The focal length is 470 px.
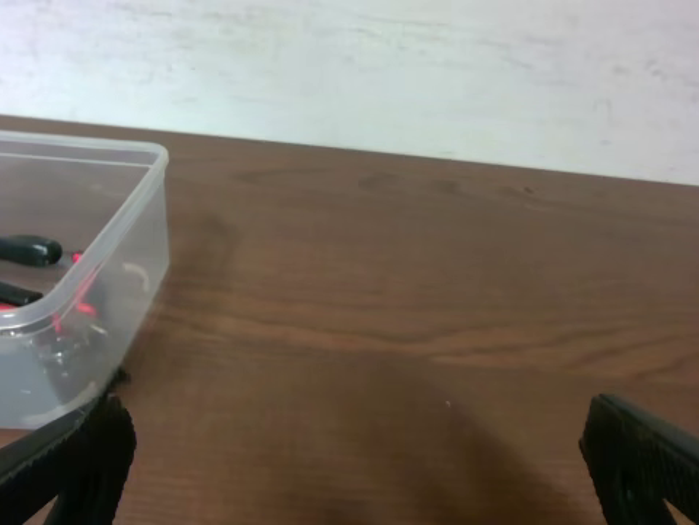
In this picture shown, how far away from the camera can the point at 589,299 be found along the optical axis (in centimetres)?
39.0

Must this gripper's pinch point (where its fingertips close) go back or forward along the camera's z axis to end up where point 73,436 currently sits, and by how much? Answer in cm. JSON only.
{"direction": "back", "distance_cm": 1.7}

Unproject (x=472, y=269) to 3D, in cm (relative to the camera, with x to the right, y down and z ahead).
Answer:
(10.8, 0.6, 41.2)

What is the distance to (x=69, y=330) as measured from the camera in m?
0.23

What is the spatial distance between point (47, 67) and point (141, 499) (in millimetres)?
549

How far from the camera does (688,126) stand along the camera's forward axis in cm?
55.4

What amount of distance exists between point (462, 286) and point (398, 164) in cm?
23.5

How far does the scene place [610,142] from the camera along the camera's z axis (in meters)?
0.57

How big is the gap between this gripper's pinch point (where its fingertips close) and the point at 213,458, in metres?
0.19

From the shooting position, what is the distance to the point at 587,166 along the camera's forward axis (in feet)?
1.95

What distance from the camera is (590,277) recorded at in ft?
1.36

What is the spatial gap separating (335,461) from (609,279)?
0.30 m

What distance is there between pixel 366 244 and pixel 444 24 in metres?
0.26

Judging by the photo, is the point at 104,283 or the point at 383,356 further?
the point at 383,356

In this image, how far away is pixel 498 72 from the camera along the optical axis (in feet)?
1.74

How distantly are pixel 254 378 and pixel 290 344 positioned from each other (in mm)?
37

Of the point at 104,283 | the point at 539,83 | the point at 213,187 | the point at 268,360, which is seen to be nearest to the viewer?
the point at 104,283

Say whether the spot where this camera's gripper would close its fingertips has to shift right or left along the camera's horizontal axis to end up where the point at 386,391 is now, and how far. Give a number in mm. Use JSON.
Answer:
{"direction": "right", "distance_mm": 23}

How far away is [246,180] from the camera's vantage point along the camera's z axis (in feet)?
1.69

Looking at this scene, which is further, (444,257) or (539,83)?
(539,83)

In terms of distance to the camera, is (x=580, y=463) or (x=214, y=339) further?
(x=214, y=339)

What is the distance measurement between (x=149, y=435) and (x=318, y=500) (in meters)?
0.10

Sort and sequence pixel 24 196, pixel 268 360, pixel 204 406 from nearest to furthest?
1. pixel 204 406
2. pixel 268 360
3. pixel 24 196

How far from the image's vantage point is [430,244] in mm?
440

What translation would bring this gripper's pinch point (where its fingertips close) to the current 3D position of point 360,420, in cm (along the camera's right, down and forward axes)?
(0.6, 5.9, 18.4)

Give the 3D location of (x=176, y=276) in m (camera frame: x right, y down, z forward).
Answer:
(-0.136, 0.011, 0.374)

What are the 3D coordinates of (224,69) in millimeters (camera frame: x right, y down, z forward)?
(-145, -225, 548)
